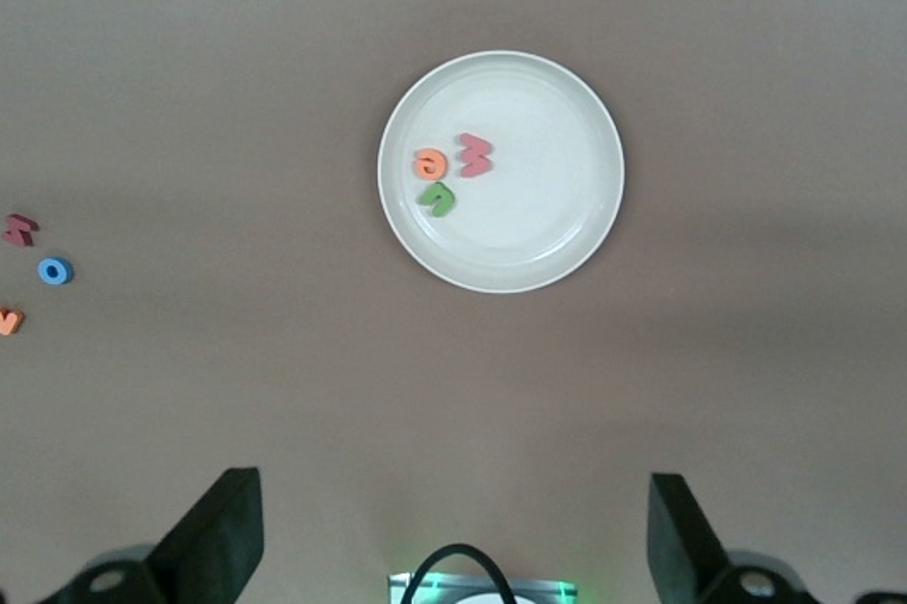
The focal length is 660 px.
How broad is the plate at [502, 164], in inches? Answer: approx. 7.8 inches
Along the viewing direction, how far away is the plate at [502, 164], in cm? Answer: approx. 54.9 centimetres
